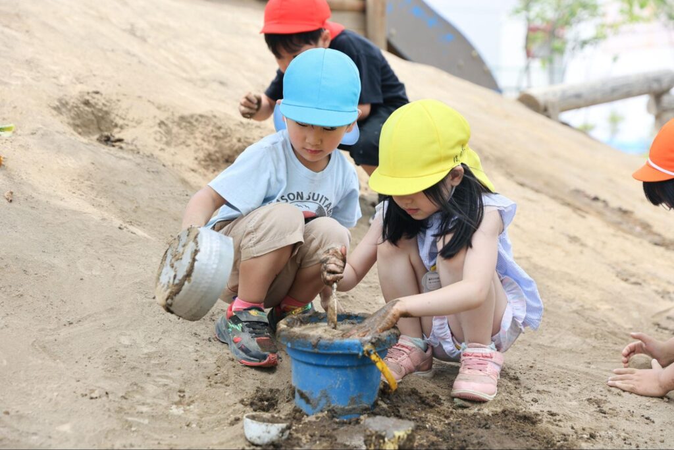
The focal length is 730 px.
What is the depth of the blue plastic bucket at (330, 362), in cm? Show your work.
Opposite edges: (276, 334), (399, 334)
True size ≈ 34.3 cm
Size in pixels = 399 - 276 = 123 px
Depth = focal length · true size / size in pixels = 730 · 34.3 / 123 = 203.6 cm
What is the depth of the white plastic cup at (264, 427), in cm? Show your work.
Opposite edges: (242, 428), (290, 428)
True size ≈ 12.4 cm
Size in pixels = 290 - 242 = 48 px
Depth = focal length · true size / size in pixels = 730 · 12.4 / 48 = 188.6 cm
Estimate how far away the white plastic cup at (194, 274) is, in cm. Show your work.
Opposite edges: (213, 230), (175, 315)
True size ≈ 26.8 cm
Size in pixels = √((213 - 175)² + (315 - 230)²) = 93 px
Depth = focal length · true size / size in pixels = 730 · 26.8 / 93 = 210.4 cm
